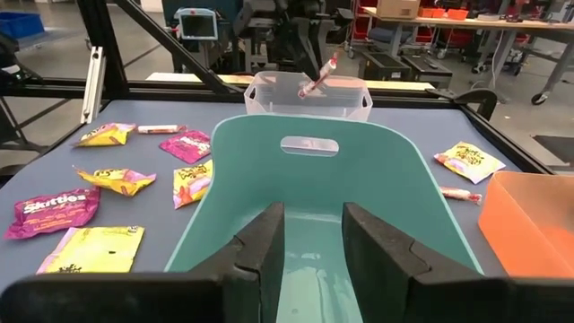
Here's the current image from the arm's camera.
If the green bin at pixel (375, 175) stays put, which way does the orange bin at pixel (525, 237) go to reach it, right or left? Format: JSON
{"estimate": "left"}
Which vertical direction, in this photo, should the gripper move to close the distance between itself and the orange bin at pixel (525, 237)? Format: JSON
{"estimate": "down"}
gripper goes 9 in forward, fingertips past the green bin at pixel (375, 175)? Format: JSON
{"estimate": true}
